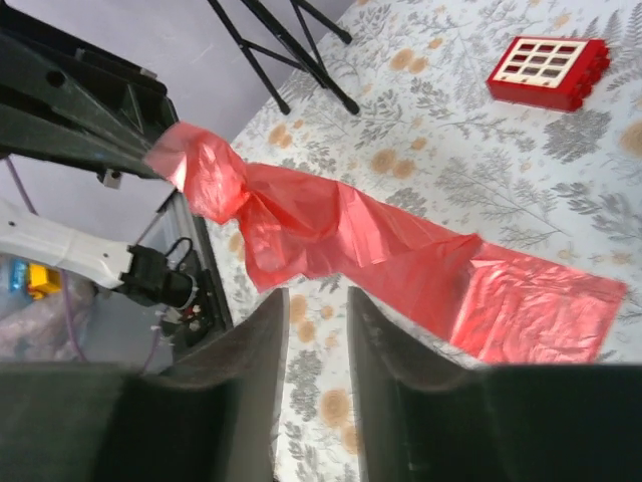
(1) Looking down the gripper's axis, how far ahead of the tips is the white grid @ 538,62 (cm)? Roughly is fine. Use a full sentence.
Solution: The forward offset of the white grid @ 538,62 from the gripper's fingertips along the approach axis is 34 centimetres.
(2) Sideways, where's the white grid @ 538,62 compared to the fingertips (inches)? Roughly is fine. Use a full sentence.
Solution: Lining my fingers up with the white grid @ 538,62 takes a sideways move of 9 inches right.
